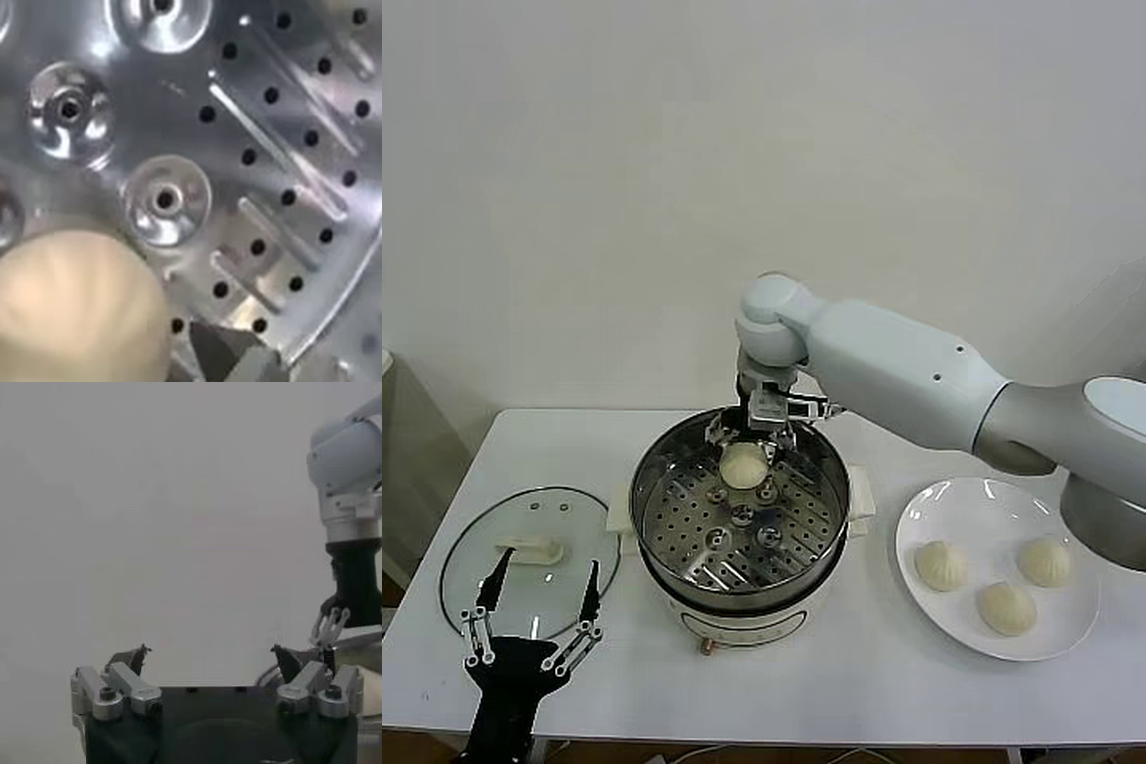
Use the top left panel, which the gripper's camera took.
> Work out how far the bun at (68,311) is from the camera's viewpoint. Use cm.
22.2
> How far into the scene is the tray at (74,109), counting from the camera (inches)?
9.3
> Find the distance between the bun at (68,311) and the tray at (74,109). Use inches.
2.9
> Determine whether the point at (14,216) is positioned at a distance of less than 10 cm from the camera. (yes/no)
No.
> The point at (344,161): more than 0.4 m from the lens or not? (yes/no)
No.
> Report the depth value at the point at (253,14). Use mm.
256
